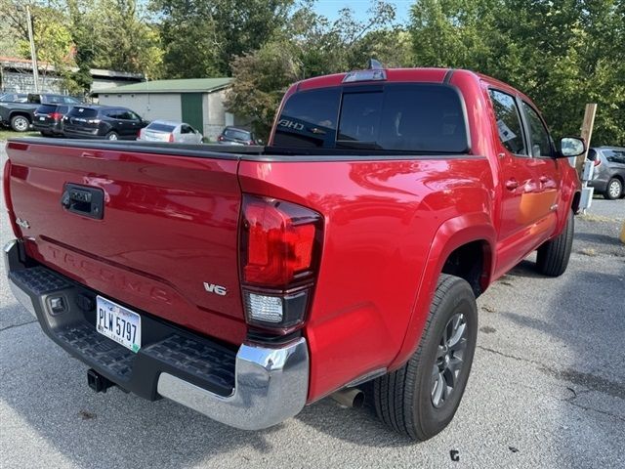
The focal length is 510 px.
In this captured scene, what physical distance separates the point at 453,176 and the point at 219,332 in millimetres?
1414

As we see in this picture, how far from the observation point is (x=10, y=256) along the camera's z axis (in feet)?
9.92

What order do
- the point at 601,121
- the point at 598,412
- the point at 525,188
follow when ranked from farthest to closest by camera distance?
the point at 601,121 → the point at 525,188 → the point at 598,412

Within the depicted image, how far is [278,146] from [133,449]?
244cm

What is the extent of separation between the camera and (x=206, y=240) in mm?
1861

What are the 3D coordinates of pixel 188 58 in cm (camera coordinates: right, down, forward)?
(-1067, -1523, 4388)

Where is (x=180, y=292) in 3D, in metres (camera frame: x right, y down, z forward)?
(-0.54, 0.24, 2.07)

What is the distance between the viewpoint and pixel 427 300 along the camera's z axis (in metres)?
2.37

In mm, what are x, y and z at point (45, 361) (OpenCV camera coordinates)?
(-1818, 861, 3457)

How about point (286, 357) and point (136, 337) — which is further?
point (136, 337)

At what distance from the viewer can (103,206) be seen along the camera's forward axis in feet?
7.33

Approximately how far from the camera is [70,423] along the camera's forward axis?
9.17ft

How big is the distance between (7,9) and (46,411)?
44197mm

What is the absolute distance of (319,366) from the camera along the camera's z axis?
1.90 metres

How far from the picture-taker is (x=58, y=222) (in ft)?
8.44

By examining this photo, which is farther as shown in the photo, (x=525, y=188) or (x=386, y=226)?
(x=525, y=188)

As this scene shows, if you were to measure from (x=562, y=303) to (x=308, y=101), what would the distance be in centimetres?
320

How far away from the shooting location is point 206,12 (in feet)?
140

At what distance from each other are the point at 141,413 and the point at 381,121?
241 cm

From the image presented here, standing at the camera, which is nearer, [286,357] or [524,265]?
[286,357]

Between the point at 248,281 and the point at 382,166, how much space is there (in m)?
0.75

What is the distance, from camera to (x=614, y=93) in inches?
775

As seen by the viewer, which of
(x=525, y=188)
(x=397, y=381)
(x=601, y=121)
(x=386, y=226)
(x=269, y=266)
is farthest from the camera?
(x=601, y=121)
